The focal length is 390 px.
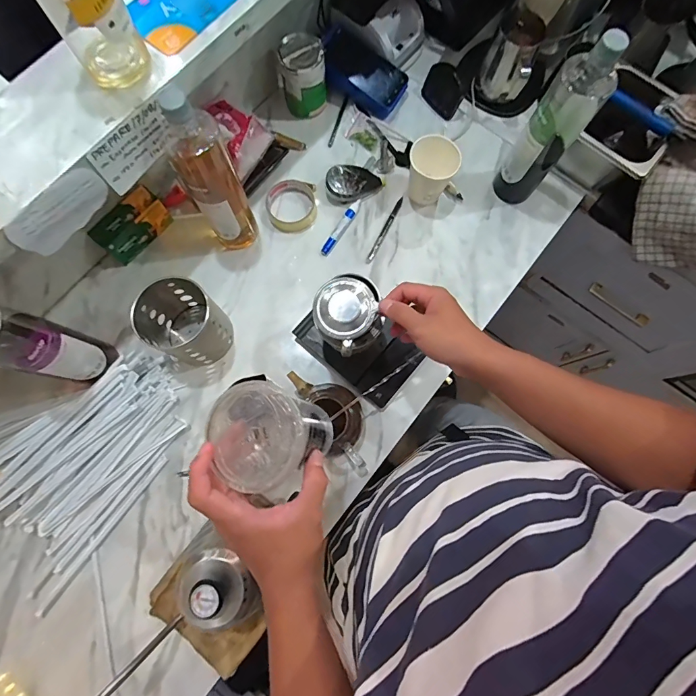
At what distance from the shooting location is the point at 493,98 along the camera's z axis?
2.375 ft

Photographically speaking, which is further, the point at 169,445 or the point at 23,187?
the point at 169,445

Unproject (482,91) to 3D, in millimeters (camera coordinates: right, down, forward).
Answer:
(249, -475, 728)

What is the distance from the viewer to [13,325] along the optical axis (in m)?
0.440

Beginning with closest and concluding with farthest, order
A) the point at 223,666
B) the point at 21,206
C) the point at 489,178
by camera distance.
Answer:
the point at 21,206 < the point at 223,666 < the point at 489,178

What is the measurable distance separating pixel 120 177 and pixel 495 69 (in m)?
0.647

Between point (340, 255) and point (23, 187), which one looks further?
point (340, 255)

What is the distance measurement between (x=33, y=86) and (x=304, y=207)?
374 millimetres

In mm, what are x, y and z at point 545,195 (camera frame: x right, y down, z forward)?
(349, -268, 693)

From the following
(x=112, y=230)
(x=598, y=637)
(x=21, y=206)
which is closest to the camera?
(x=598, y=637)

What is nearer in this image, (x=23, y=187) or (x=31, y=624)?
(x=23, y=187)

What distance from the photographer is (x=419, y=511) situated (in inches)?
13.64

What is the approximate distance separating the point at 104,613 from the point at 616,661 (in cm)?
63.8

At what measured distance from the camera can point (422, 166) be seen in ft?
1.993

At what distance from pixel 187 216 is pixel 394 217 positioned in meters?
0.360

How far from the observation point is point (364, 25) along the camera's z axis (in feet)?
2.247

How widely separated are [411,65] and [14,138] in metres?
0.664

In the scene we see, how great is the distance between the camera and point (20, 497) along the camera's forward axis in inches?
22.55

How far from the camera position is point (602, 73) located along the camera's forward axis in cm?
46.6

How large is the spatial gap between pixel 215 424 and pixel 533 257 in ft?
1.921

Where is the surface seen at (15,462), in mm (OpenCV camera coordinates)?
(-491, 170, 582)

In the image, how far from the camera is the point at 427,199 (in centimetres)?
67.4

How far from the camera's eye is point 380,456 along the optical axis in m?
0.602
